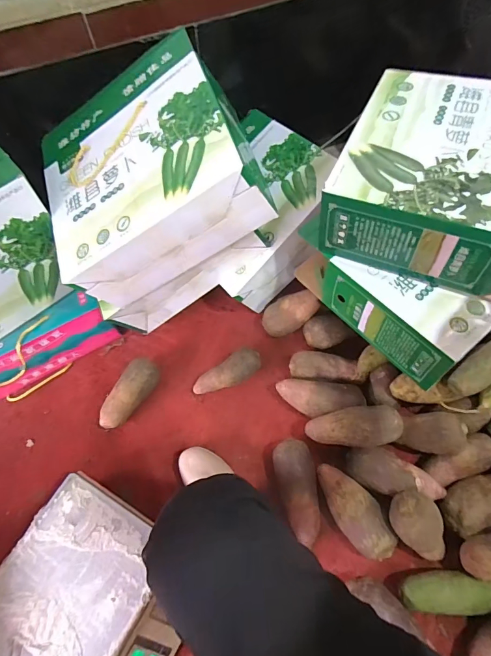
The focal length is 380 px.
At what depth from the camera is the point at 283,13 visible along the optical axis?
98.0cm

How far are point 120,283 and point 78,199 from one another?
158 millimetres

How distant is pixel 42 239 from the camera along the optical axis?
0.701 meters

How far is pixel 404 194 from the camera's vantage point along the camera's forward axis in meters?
0.553

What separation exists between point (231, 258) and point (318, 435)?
0.393 m

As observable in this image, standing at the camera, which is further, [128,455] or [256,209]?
[128,455]

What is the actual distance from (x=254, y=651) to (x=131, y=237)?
20.19 inches

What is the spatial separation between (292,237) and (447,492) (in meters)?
0.562

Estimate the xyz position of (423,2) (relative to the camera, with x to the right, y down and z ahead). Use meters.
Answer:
(0.416, -0.758, 0.893)

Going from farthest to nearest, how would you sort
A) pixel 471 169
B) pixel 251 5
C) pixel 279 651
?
pixel 251 5 > pixel 471 169 > pixel 279 651

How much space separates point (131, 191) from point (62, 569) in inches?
24.13

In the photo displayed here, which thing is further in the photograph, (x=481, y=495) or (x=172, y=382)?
(x=172, y=382)

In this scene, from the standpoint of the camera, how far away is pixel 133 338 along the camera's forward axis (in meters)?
0.919

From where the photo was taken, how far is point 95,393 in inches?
33.73

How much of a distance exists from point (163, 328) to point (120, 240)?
0.365m

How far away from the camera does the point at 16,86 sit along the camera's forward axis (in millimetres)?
759

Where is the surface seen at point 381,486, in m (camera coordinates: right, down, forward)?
(0.245, 0.286, 0.690)

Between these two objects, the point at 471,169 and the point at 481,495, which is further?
the point at 481,495

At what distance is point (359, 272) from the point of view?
0.657 meters

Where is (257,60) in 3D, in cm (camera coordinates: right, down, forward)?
(3.3, -72.7, 104.0)

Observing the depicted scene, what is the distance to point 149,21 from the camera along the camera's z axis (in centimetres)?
71.4

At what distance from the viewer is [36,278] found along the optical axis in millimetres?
737

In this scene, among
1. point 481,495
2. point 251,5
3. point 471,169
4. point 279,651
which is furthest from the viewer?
point 251,5
